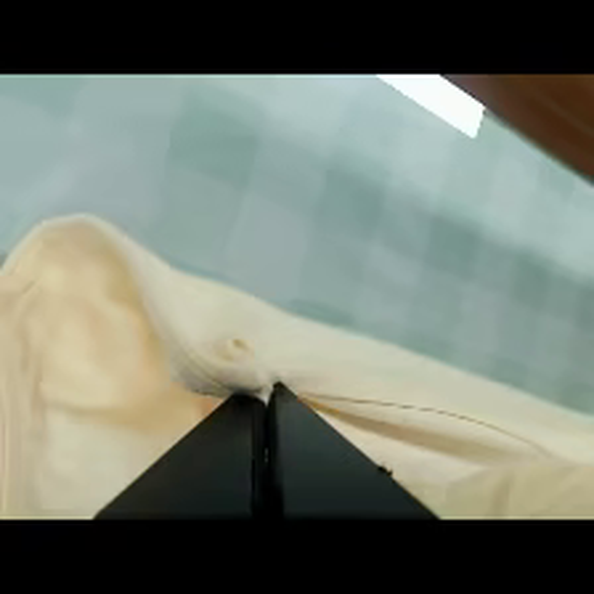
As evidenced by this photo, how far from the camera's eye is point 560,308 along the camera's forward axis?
0.391m

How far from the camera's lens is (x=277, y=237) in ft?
0.913

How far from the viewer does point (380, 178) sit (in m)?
0.301

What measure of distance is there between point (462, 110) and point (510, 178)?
2.04 inches

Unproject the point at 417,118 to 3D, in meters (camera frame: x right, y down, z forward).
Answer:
(0.068, -0.092, 0.309)

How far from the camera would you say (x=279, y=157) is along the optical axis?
27.0cm

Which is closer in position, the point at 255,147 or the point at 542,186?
the point at 255,147

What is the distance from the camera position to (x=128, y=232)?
0.243 meters

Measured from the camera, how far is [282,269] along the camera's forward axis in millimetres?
283

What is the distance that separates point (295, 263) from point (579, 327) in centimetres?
22.7

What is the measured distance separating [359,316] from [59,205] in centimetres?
14.9

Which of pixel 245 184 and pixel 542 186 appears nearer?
pixel 245 184

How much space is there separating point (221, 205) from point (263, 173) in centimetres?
2.3

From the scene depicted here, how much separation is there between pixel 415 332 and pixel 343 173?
0.312 ft

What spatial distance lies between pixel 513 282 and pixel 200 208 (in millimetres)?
203

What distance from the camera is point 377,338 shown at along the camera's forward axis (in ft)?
1.046

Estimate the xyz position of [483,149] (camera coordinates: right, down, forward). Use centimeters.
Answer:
(11.0, -8.4, 33.8)

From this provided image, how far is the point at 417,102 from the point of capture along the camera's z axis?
31.3 centimetres

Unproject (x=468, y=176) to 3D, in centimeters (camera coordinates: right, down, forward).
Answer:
(10.0, -6.8, 33.2)

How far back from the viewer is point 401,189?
1.015 ft
